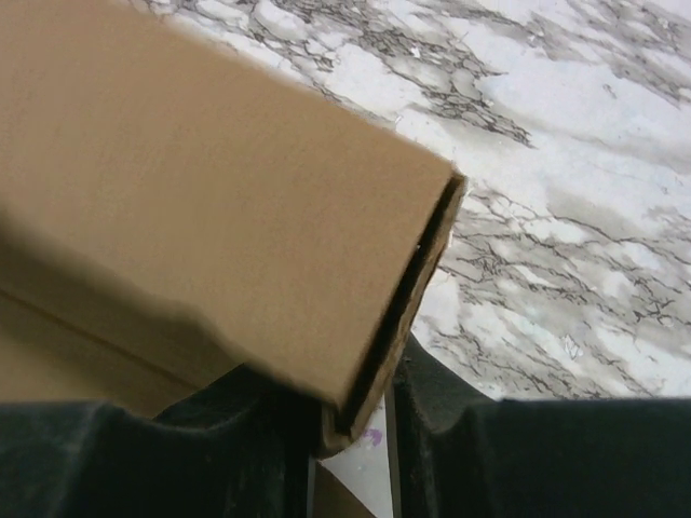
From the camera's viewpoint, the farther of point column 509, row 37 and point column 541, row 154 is point column 509, row 37.
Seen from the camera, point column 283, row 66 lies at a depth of 265 mm.
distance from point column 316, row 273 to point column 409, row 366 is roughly 32 mm
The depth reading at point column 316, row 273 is 78 mm.
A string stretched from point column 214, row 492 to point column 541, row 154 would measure 255 mm.
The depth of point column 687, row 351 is 214 mm.
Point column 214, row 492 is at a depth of 54 mm.
